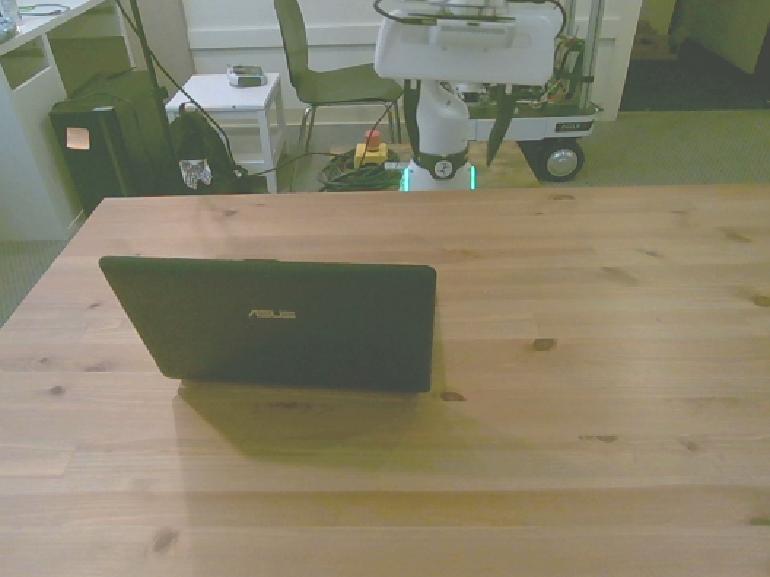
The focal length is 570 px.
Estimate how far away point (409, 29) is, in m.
0.623
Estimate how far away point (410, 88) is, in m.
0.652
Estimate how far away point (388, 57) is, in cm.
63.2
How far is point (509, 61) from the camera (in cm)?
62.7
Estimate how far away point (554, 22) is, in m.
0.609
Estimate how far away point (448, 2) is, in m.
0.589
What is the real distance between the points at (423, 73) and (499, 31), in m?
0.091
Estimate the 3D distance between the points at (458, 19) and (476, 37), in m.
0.030
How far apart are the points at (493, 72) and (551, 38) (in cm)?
6.9
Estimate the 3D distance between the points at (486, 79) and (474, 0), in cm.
8.8
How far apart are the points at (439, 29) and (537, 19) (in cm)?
10.3
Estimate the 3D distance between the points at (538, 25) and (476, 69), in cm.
7.8
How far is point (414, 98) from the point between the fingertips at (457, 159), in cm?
9.3
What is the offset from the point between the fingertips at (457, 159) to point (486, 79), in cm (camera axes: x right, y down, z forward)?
2.3, -8.2, -5.5
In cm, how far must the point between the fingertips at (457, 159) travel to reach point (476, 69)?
11.0
